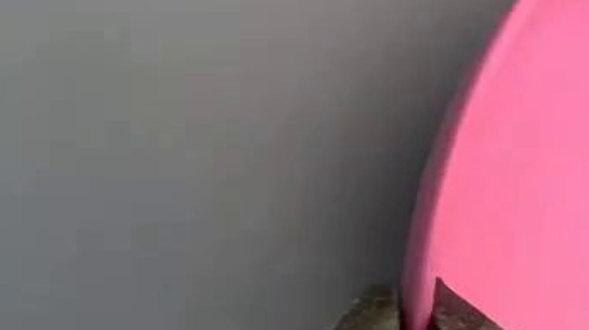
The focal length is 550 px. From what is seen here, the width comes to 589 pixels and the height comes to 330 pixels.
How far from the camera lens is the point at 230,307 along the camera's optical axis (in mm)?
112

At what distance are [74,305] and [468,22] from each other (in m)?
0.105

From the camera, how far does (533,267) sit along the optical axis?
0.429 ft

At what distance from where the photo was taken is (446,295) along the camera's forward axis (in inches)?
3.64

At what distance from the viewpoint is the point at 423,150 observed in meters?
0.127

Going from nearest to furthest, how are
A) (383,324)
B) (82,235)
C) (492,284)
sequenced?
(383,324), (82,235), (492,284)

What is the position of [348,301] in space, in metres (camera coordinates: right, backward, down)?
(0.012, -0.121, 0.031)

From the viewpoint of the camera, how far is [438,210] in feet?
0.297

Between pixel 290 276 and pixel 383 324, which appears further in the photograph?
pixel 290 276

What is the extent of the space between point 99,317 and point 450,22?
98 mm

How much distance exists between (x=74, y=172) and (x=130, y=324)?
0.030 metres

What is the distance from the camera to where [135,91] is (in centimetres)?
10.4

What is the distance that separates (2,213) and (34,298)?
0.051ft

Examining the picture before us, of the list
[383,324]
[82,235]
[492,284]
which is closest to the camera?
[383,324]

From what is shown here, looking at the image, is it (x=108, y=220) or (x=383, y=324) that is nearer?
(x=383, y=324)

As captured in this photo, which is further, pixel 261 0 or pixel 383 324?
pixel 261 0

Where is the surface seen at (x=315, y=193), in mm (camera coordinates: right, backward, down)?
(5, -118, 6)

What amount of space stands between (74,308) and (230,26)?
0.060 m

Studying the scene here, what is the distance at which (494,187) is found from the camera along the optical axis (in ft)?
0.405

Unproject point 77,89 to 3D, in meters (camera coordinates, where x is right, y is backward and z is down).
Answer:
(-0.037, -0.101, -0.013)

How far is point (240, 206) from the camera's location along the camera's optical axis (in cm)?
11.2

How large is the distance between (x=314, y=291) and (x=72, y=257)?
0.158 feet

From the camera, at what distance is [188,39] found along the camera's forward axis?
0.108 meters
